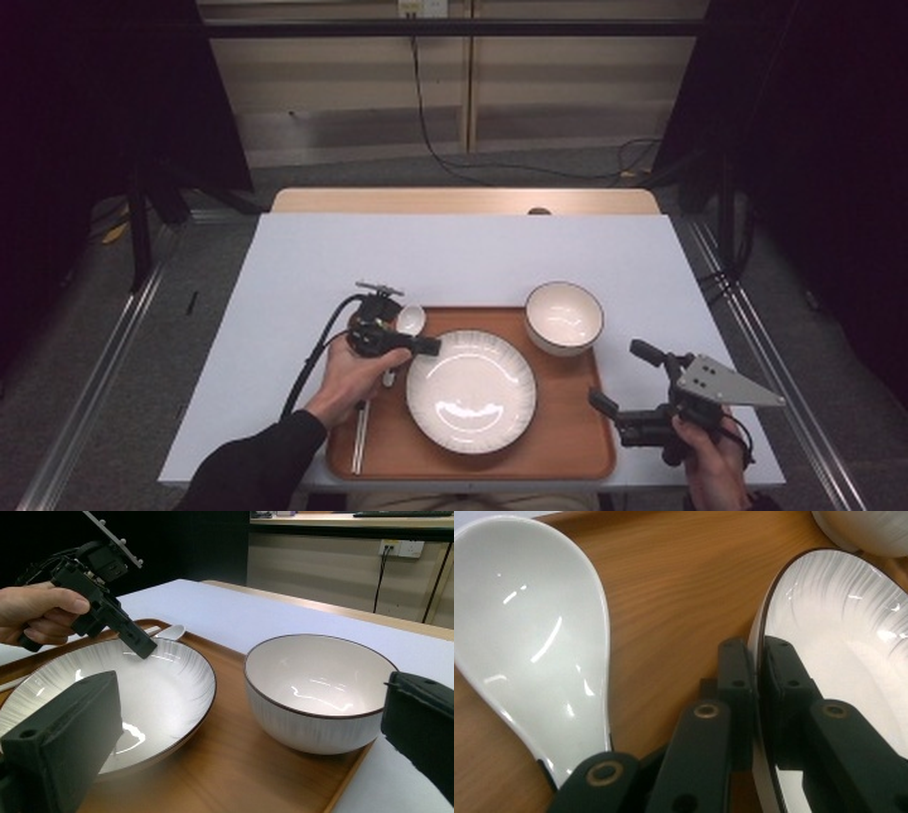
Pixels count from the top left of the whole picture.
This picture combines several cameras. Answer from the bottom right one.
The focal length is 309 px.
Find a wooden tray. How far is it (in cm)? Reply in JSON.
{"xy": [671, 564], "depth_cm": 14.2}
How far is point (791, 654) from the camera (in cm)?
9.1
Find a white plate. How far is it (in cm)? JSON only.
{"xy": [861, 649], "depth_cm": 18.7}
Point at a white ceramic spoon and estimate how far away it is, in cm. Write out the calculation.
Pixel: (522, 627)
Endpoints: (459, 529), (609, 728)
Span in pixels = sqrt((609 - 459)^2 + (728 - 529)^2) = 249 px
True span ≈ 6.8 cm
Depth = focal length * true span / span in pixels = 309 * 6.8 / 249 = 8.4 cm
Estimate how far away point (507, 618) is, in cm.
8.8
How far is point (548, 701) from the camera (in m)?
0.087
